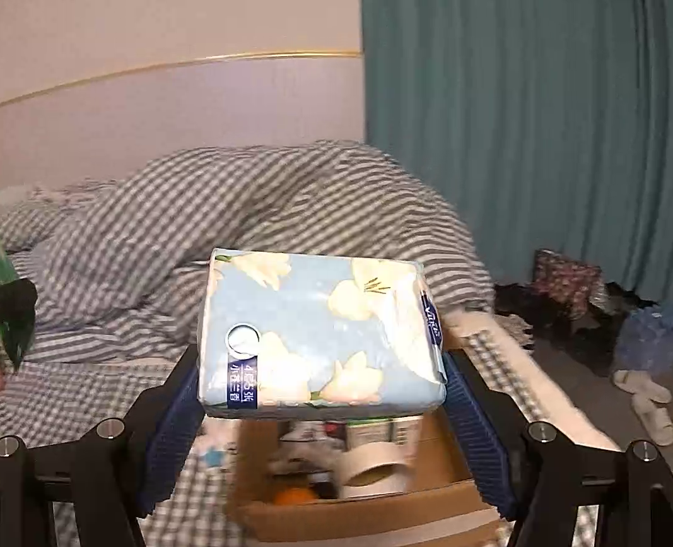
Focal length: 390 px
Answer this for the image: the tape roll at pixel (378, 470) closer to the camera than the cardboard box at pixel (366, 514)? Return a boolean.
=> false
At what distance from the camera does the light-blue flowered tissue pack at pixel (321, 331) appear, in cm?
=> 11.1 centimetres
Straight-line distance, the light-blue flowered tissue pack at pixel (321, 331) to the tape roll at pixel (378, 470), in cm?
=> 30.4 centimetres
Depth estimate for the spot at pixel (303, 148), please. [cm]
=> 69.2 centimetres
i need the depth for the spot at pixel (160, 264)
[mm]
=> 566 millimetres
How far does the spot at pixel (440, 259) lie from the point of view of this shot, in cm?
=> 64.7 centimetres
